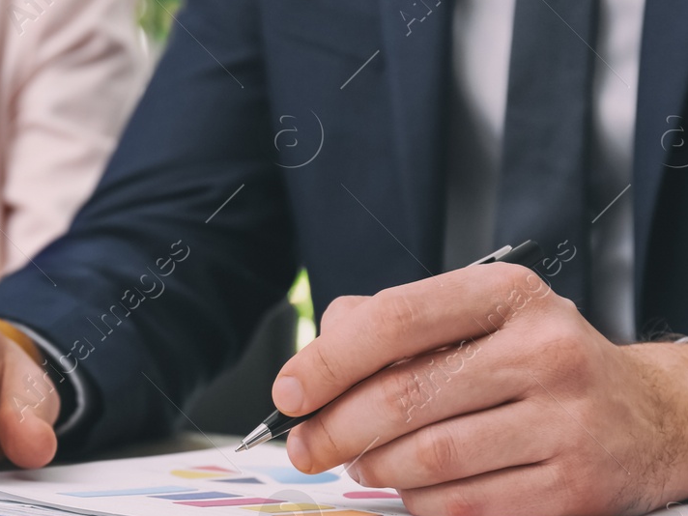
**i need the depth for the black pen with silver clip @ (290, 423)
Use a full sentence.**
From where the picture was taken, the black pen with silver clip @ (290, 423) is about 69.2 cm away.

